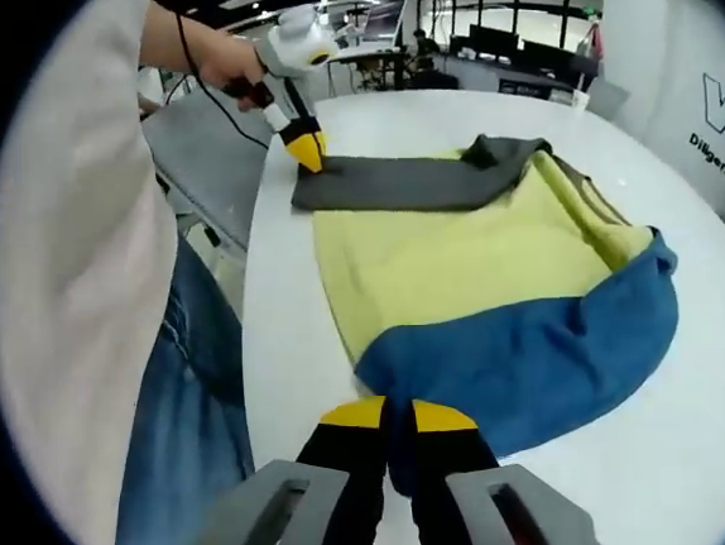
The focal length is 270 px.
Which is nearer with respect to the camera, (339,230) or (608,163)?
(339,230)

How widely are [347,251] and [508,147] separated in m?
0.237

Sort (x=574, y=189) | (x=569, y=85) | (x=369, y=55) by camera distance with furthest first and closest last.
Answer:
(x=569, y=85), (x=369, y=55), (x=574, y=189)

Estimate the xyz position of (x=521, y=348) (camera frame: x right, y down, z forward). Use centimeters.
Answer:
(9.5, 4.6, 13.7)

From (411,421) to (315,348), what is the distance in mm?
90

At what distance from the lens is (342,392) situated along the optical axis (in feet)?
0.485

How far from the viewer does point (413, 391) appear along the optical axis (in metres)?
0.120

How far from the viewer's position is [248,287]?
0.695 ft

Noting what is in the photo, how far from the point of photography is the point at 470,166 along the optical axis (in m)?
0.287

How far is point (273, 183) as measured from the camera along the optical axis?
0.319 meters

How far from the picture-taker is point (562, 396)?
0.369 feet

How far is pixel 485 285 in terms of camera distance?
0.183 metres

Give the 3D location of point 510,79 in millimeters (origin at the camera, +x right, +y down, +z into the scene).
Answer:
(1155, -1615, 1520)

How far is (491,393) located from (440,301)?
0.247 ft

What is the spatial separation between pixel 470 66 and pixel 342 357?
2.649 meters

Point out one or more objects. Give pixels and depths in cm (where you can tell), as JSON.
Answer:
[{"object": "dark grey side panel", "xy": [403, 183], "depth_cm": 27.6}, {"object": "blue side panel", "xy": [529, 353], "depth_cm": 13.4}, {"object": "white table", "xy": [681, 455]}]

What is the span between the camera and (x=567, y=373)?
120 millimetres

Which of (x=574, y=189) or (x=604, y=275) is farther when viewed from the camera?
(x=574, y=189)
